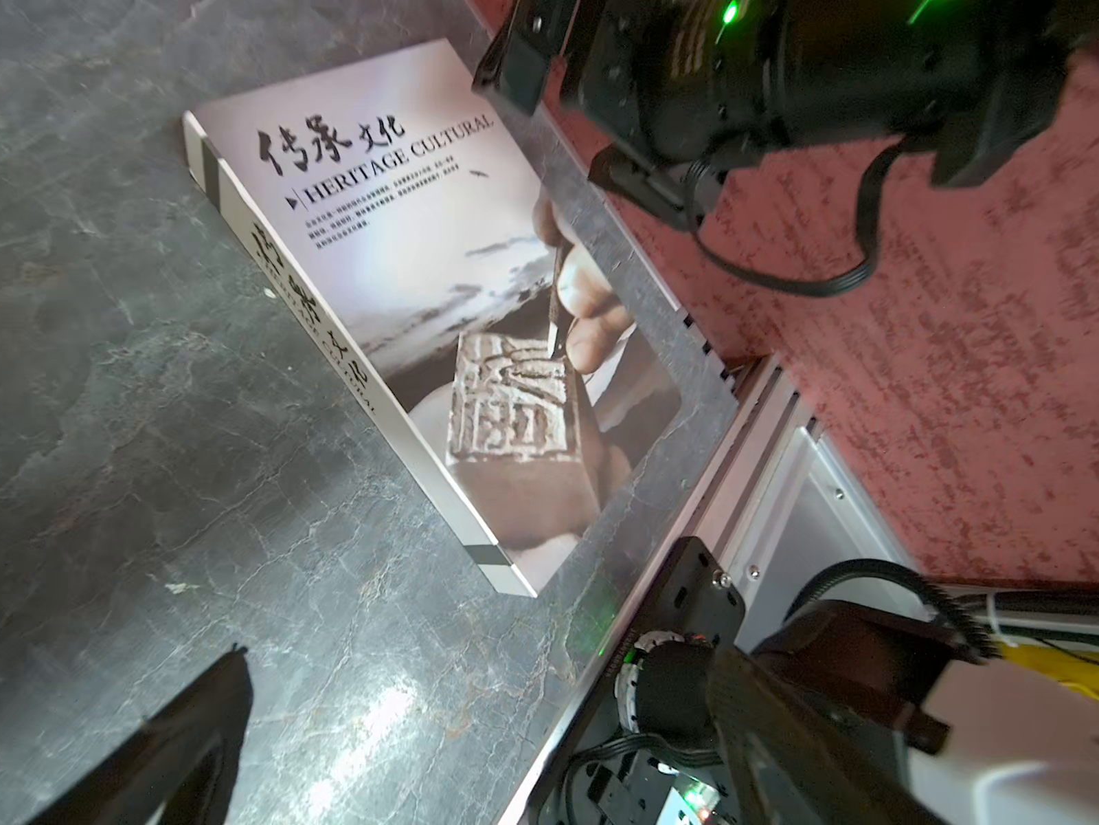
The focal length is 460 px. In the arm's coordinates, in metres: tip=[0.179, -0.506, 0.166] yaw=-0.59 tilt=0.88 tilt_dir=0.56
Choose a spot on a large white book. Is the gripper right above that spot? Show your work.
Large white book: at (364, 173)
Spot straight below the gripper: (335, 618)
Gap right in the image ~ -0.011 m, ignoring height (the point only appears right of the landing spot because of the viewpoint)
Gap up in the image ~ 0.208 m
Image right, in the arm's axes = (cos(yaw), sin(yaw)) = (cos(-0.59), sin(-0.59)) = (0.831, -0.556)
Image up, in the arm's axes = (-sin(yaw), cos(yaw)) = (0.556, 0.831)
Move = gap right * image right + gap up * image up = -0.011 * (0.831, -0.556) + 0.208 * (0.556, 0.831) = (0.107, 0.179) m
Target = tip + move = (0.179, -0.506) + (0.107, 0.179) = (0.286, -0.327) m
Distance to move = sqrt(0.107**2 + 0.179**2) = 0.209 m
Lined up (within 0.02 m)? 0.209 >= 0.02, so no
